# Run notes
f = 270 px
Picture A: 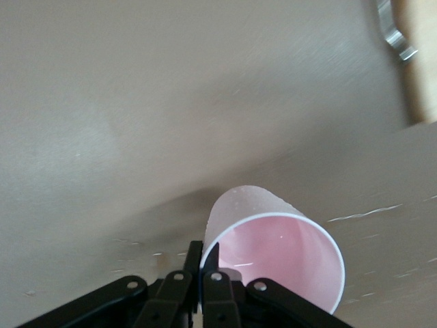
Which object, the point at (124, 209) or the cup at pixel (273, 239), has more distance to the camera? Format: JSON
{"answer": "point at (124, 209)"}

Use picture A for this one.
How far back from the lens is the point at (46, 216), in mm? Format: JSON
{"answer_mm": 239}

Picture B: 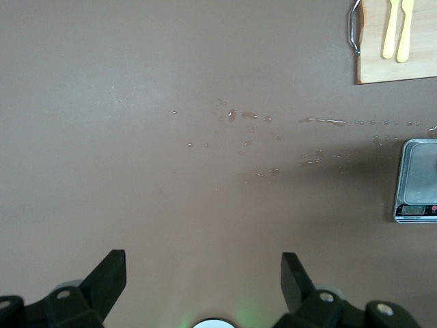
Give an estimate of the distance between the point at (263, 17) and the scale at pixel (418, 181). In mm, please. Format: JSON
{"answer_mm": 501}

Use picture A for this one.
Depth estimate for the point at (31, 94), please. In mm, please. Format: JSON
{"answer_mm": 219}

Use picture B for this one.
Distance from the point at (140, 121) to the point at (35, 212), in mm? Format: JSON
{"answer_mm": 346}

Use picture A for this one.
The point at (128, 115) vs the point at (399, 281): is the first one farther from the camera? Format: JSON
{"answer": false}

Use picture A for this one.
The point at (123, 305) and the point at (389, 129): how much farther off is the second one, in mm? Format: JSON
{"answer_mm": 157}

